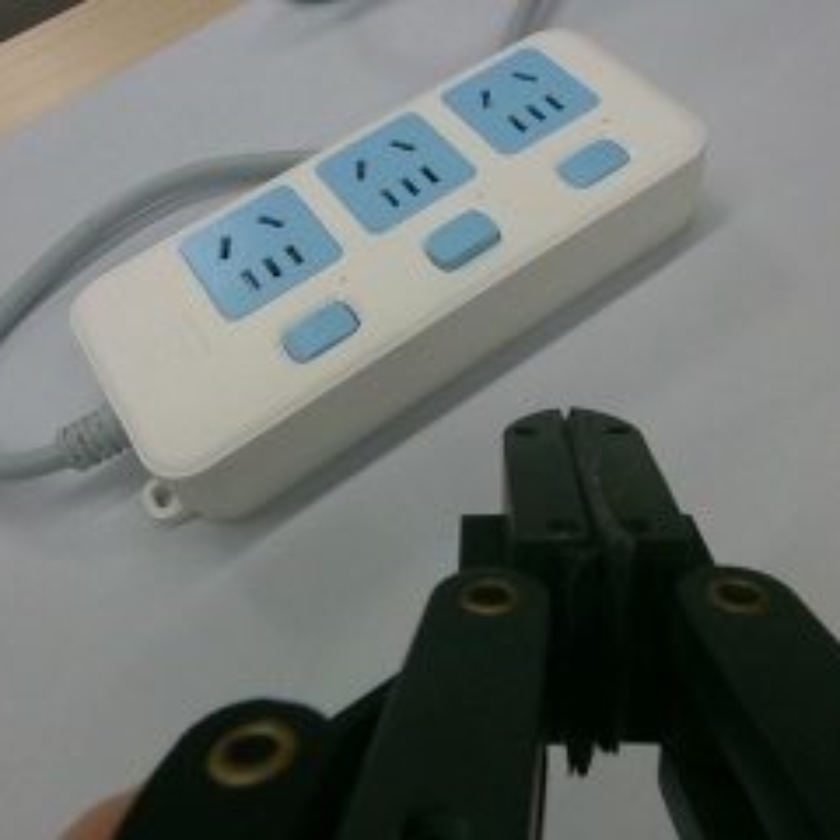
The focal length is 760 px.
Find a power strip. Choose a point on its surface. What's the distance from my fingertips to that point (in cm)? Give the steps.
Where the fingertips would meet: pixel (568, 470), depth ≈ 11.4 cm
Power strip: pixel (327, 299), depth ≈ 18.7 cm
Ahead = object depth − fingertip depth = 18.7 − 11.4 = 7.3 cm
Right of the fingertips ≈ -5.3 cm
Down from the fingertips ≈ -3.7 cm
Straight-line distance = √(ahead² + right² + down²) = √(7.3² + (-5.3)² + (-3.7)²) = 9.8 cm
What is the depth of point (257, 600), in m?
0.18
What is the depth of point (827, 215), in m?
0.23
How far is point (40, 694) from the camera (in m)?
0.18
